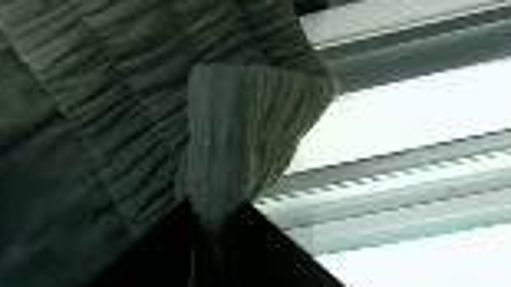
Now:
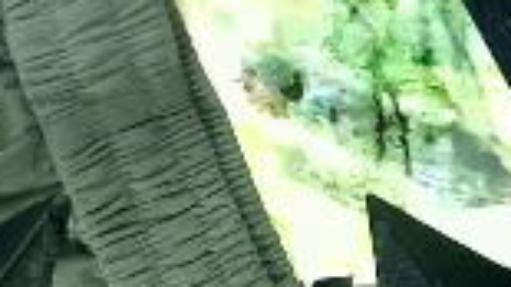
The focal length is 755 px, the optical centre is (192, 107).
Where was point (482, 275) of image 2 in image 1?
on the gripper
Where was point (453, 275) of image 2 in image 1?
on the gripper
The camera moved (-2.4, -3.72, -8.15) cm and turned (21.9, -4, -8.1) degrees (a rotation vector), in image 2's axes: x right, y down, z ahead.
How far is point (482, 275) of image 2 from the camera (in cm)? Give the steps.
Same point in image 1: it moves with the camera, so can't triangulate
Depth by eye ≈ 14.6 cm
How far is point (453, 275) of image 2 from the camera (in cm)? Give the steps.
Same point in image 1: it moves with the camera, so can't triangulate
Depth by eye ≈ 14.6 cm
